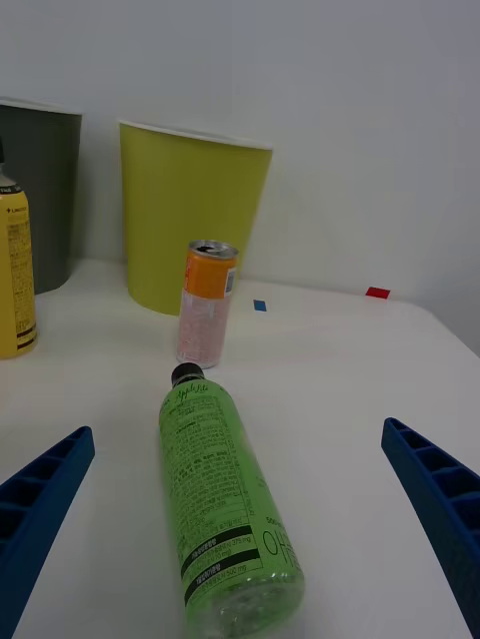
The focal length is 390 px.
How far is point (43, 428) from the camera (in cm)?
32.5
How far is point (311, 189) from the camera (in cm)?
63.9
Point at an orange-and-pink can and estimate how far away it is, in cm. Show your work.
Pixel: (210, 274)
Endpoints: (182, 300), (228, 307)
Size in the image = sqrt((228 - 182)^2 + (307 - 300)^2) = 47 px
Actual size ≈ 4.9 cm
Depth = focal length * actual size / size in the image = 390 * 4.9 / 47 = 40.7 cm
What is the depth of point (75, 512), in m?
0.27
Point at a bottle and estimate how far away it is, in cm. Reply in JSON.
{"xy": [235, 560], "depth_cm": 19.2}
